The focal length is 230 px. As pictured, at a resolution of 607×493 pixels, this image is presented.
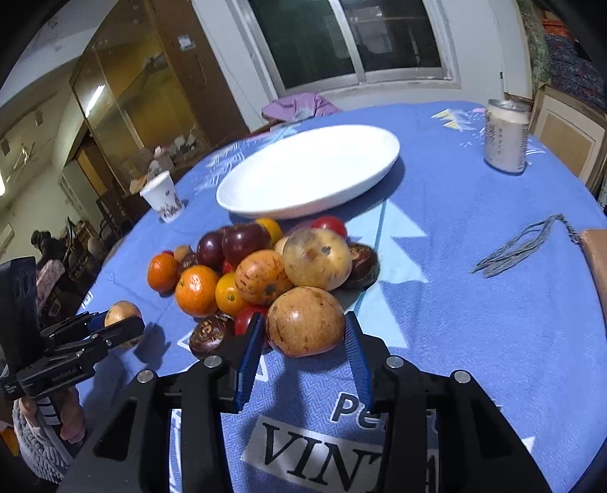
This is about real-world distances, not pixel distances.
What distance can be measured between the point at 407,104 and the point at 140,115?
1.738m

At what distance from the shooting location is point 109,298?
0.955 ft

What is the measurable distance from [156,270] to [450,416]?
0.927ft

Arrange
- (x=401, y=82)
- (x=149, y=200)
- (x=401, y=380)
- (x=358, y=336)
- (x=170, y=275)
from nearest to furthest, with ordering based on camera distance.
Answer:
1. (x=401, y=380)
2. (x=358, y=336)
3. (x=170, y=275)
4. (x=149, y=200)
5. (x=401, y=82)

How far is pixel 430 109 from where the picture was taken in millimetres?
407

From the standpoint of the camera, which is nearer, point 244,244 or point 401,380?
point 401,380

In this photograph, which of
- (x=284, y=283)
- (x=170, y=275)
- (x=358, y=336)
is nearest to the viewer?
(x=358, y=336)

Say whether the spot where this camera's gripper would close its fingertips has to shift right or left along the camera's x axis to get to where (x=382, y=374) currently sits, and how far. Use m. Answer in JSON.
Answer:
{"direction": "right", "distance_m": 0.026}

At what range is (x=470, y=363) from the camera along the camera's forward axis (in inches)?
4.08

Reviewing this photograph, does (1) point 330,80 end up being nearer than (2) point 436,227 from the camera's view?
No

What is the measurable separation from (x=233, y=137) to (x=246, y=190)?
48.01 inches

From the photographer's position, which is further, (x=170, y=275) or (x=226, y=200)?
(x=226, y=200)

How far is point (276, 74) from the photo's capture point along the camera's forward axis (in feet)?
3.870

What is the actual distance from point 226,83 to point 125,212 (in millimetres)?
1258

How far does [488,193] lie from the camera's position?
0.192 metres

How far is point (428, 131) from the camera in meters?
0.332

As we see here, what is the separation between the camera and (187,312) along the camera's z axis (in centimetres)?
18.3

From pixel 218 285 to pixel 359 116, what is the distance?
1.634 feet

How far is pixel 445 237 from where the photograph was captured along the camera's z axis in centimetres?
17.5

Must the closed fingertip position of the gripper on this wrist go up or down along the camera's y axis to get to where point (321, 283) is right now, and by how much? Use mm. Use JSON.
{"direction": "up", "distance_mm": 23}

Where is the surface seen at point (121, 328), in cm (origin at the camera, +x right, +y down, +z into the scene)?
(-15.1, 5.7, 14.2)

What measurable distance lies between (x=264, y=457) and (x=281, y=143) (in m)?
0.435

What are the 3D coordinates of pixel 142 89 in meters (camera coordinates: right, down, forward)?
(-1.103, -1.145, 0.967)

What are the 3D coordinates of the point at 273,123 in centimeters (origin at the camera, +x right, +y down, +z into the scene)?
(-17.0, -72.5, 109.7)

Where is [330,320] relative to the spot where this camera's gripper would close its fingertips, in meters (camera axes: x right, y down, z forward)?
(0.011, -0.006, -0.018)

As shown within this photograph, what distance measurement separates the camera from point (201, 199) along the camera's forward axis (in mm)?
421

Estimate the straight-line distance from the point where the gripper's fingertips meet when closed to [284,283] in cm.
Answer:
3.3
